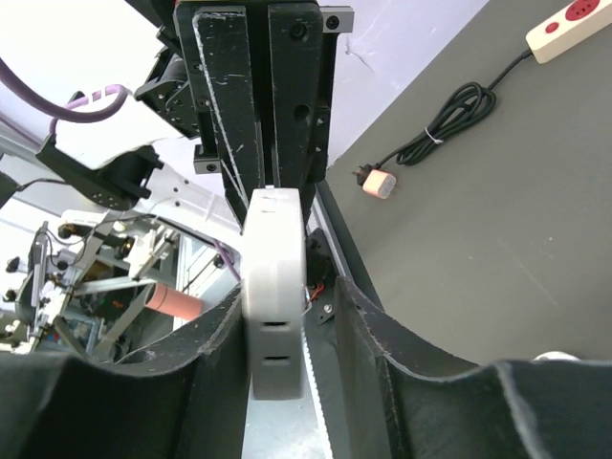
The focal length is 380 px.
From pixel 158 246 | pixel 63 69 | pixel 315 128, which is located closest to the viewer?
pixel 315 128

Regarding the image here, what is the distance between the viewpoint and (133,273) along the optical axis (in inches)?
58.16

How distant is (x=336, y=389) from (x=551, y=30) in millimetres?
585

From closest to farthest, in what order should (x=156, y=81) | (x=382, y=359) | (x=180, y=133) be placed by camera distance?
(x=382, y=359) < (x=156, y=81) < (x=180, y=133)

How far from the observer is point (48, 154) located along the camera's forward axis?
0.404m

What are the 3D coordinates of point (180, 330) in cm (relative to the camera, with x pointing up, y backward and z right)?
(-2.4, -9.1, -3.1)

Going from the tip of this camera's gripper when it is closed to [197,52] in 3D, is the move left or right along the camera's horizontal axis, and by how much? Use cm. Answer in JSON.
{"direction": "left", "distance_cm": 4.5}

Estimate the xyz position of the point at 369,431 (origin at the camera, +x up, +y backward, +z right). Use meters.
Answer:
(-0.036, -0.068, 0.012)

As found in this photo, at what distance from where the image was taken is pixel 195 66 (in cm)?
17.1

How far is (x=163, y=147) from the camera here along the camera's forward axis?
806mm

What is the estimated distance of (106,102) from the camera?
1.167ft

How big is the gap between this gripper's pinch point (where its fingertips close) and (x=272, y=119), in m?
0.077

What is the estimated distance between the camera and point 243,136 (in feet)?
0.555

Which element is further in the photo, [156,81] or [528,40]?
[528,40]

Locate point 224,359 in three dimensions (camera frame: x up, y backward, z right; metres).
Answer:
(-0.026, -0.078, -0.017)

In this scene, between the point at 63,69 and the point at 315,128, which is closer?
the point at 315,128

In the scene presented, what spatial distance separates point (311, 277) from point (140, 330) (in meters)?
2.908

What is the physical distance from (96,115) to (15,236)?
2.317m

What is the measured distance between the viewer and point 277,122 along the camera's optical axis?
0.167m

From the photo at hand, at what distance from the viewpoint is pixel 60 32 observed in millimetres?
652

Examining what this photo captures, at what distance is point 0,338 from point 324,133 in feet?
7.829

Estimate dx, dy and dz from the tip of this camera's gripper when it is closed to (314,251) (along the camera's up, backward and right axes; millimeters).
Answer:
(-15, -538, 19)

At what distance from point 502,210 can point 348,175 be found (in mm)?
346

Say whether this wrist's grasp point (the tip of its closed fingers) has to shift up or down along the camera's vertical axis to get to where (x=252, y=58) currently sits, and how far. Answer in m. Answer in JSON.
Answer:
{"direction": "up", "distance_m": 0.096}

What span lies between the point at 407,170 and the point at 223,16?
536 millimetres

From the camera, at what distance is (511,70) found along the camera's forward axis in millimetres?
563

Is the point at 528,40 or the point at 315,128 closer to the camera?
the point at 315,128
